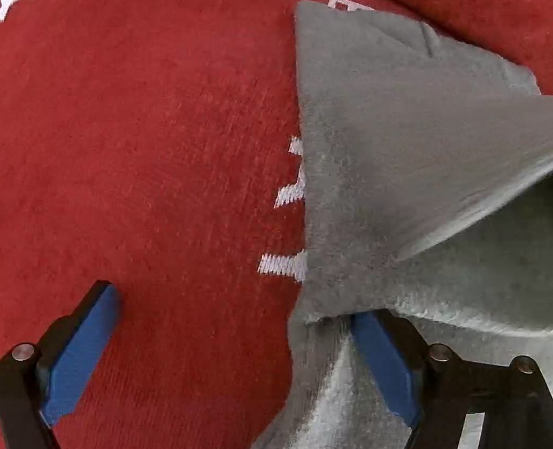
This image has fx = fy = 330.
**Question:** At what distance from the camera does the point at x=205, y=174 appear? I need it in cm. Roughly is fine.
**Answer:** approximately 14 cm

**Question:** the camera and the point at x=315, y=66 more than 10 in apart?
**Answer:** no

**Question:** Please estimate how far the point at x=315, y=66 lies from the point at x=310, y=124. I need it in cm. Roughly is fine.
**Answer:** approximately 4 cm

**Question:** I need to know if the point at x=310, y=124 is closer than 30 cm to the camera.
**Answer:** yes

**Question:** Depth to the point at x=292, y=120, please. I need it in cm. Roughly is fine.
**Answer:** approximately 16 cm

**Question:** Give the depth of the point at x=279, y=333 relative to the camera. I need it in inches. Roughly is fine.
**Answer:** approximately 5 in

